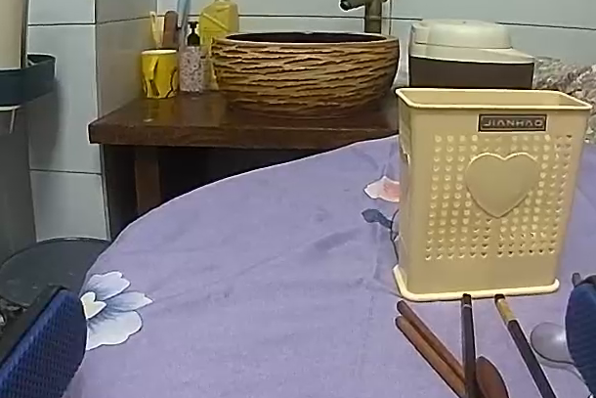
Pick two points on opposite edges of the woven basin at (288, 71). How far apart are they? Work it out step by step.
True span ≈ 34.6 cm
Edges: (215, 74), (394, 74)
Apparent span = 394 - 215 = 179 px
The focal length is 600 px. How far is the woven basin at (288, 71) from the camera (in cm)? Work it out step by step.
Distance = focal length × true span / apparent span = 600 × 34.6 / 179 = 116.0 cm
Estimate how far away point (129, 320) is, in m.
0.397
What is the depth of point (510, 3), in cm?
148.0
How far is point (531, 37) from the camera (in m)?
1.496
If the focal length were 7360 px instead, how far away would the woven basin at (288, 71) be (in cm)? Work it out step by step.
Distance = focal length × true span / apparent span = 7360 × 34.6 / 179 = 1422.7 cm
